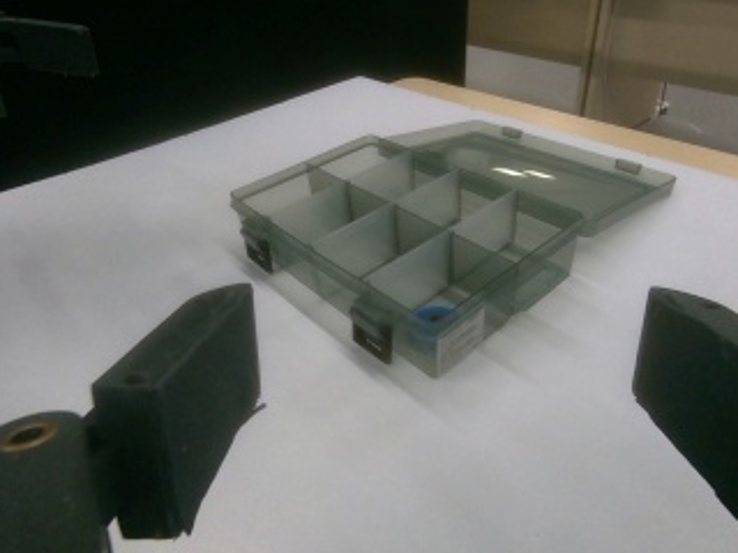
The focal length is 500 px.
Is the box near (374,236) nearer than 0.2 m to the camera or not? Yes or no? No
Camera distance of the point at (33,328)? Roughly 0.324 m
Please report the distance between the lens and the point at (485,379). Roughly 0.251 m
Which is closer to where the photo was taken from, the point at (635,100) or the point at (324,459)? The point at (324,459)
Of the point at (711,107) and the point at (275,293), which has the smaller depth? The point at (275,293)
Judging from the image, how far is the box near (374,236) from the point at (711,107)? Roughly 2.450 m
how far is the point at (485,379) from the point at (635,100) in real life Roughly 2.155 m
